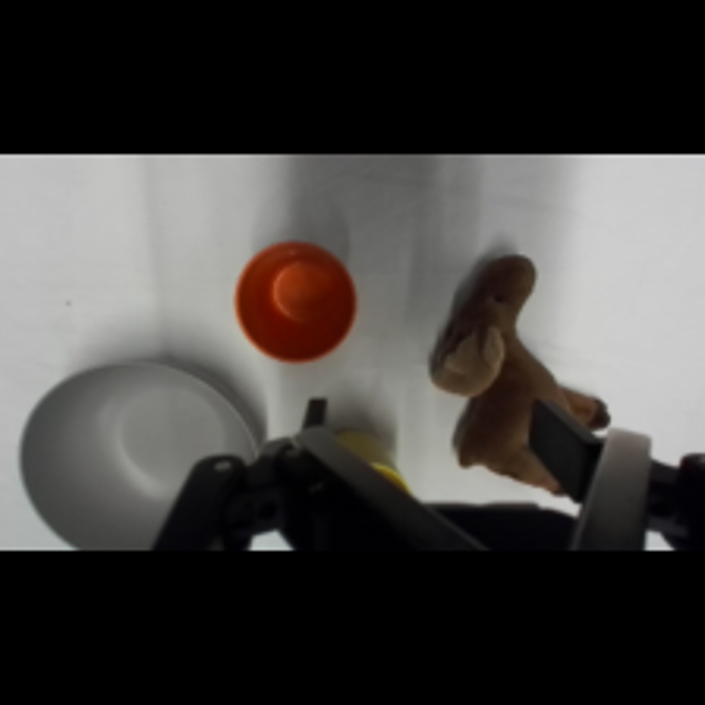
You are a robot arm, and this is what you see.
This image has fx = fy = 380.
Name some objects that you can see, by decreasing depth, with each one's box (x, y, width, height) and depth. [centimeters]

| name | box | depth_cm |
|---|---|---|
| gray bowl | [22, 362, 236, 189] | 34.0 |
| yellow cup | [337, 431, 75, 63] | 32.8 |
| orange cup | [236, 242, 120, 120] | 32.7 |
| brown plush toy | [431, 258, 180, 236] | 29.7 |

